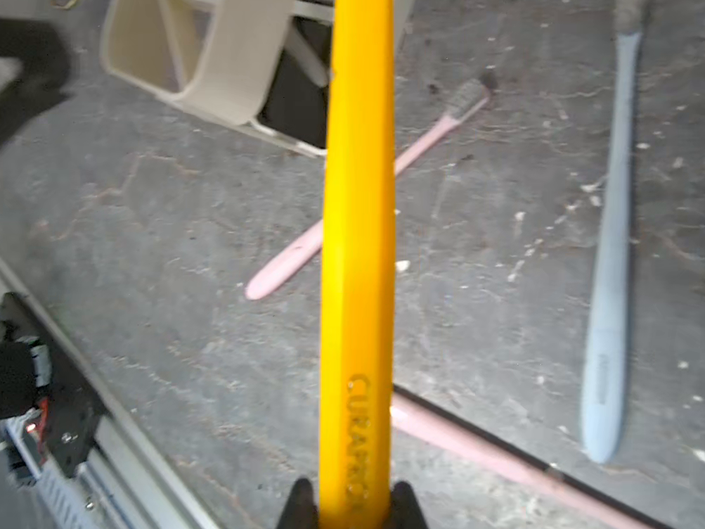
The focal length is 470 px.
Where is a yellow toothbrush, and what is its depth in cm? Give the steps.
Pixel: (354, 290)
Endpoints: (324, 229), (394, 231)
Size in the image = √((394 − 324)² + (231 − 229)²) = 70 px
True size ≈ 1.0 cm
Depth = focal length × true size / size in the image = 470 × 1.0 / 70 = 6.7 cm
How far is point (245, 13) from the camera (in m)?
0.181
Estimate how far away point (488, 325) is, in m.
0.226
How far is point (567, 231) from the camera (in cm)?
21.0
